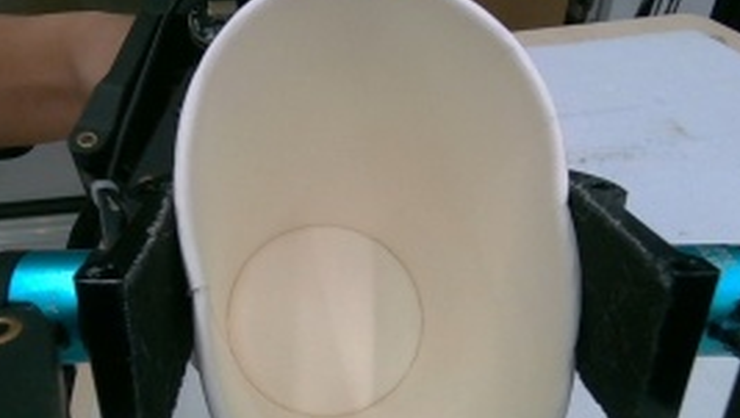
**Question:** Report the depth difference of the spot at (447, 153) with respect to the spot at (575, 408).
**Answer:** -13.2 cm

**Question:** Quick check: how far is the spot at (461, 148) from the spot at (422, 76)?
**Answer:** 1.5 cm

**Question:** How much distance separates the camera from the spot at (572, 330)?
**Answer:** 9.2 cm

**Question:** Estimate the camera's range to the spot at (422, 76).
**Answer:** 10.9 cm

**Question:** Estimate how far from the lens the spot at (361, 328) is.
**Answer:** 13.4 cm

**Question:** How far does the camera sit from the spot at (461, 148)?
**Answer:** 11.4 cm

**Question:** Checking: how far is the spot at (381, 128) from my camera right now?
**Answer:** 12.2 cm

